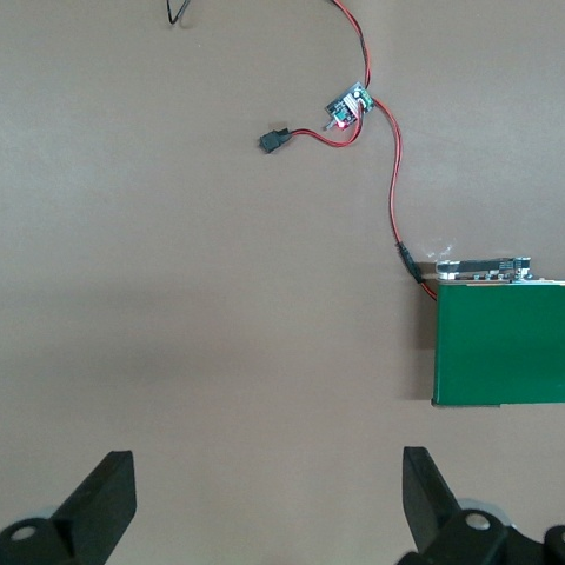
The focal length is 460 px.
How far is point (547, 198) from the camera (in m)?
0.58
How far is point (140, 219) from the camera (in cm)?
58.4
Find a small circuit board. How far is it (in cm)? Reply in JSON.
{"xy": [356, 100], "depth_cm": 54.9}
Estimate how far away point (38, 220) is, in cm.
58.3
